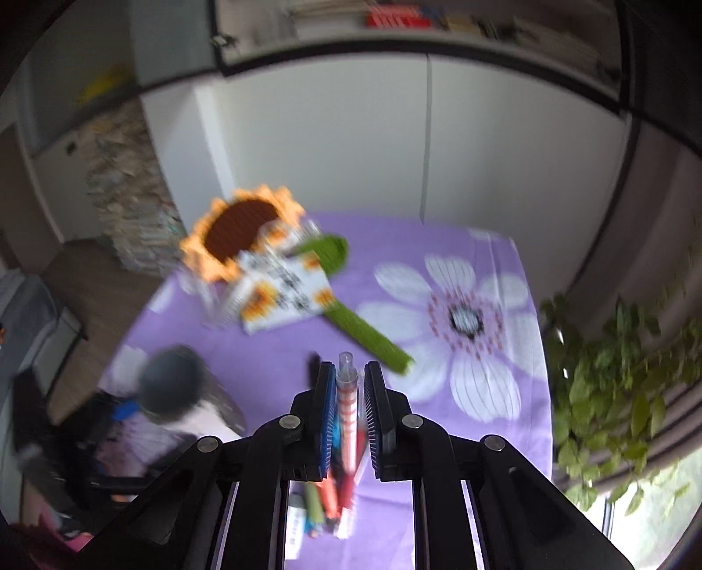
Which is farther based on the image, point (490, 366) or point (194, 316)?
point (194, 316)

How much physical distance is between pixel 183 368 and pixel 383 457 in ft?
0.615

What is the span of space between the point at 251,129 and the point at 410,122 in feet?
1.302

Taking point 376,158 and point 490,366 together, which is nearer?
point 490,366

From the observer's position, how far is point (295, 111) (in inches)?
20.14

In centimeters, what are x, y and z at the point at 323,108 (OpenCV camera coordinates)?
(-5.8, -43.2, 49.8)

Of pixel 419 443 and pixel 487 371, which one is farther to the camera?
pixel 487 371

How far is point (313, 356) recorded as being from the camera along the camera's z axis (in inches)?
11.40

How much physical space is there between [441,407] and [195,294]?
369 mm

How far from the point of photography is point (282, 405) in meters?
0.252

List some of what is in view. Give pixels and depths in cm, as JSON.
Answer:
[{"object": "red-and-white striped pen", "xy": [348, 409], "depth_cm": 12.7}]

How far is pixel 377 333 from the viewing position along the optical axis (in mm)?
283

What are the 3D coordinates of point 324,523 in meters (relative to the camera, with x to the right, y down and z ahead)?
(-0.021, 0.190, 0.172)

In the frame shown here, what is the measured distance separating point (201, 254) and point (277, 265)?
0.421ft

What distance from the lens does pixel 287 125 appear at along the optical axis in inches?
21.34

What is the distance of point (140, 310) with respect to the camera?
1.058m

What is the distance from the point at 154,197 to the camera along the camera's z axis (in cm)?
82.2

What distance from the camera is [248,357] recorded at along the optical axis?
29.3 cm
